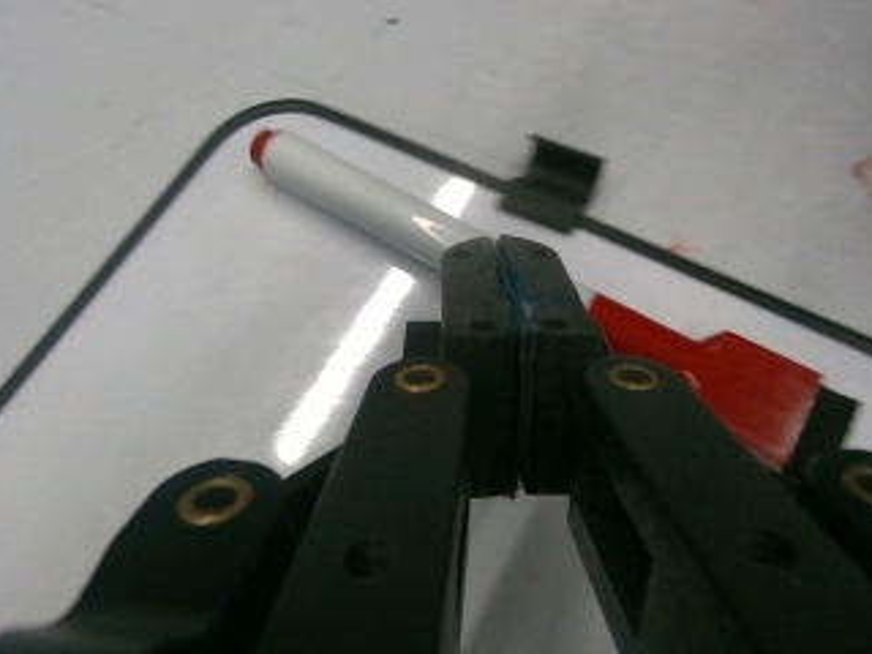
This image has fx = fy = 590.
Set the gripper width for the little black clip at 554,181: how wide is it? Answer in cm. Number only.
1.5
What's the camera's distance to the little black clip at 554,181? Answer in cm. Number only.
12.3
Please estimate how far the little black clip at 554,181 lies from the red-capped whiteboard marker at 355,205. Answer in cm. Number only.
4.1
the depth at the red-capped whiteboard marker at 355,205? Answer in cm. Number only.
12.0
